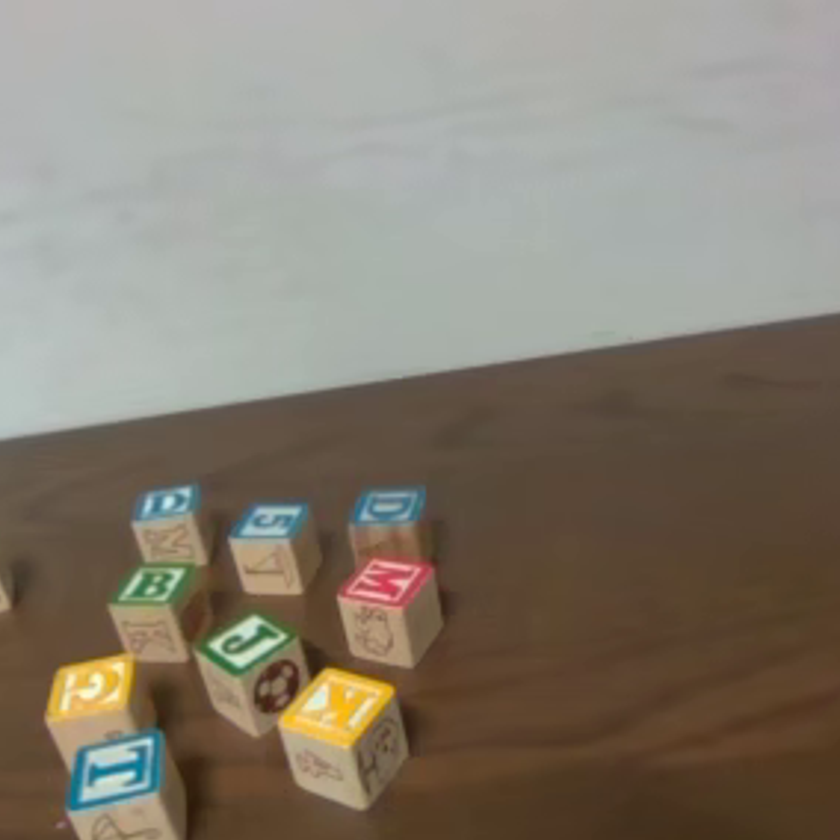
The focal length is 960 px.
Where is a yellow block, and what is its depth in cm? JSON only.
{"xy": [332, 711], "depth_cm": 31.7}
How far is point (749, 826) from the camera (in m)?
0.288
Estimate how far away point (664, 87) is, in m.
0.536
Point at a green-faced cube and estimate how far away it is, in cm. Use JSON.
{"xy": [255, 669], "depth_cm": 34.6}
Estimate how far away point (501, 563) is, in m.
0.427
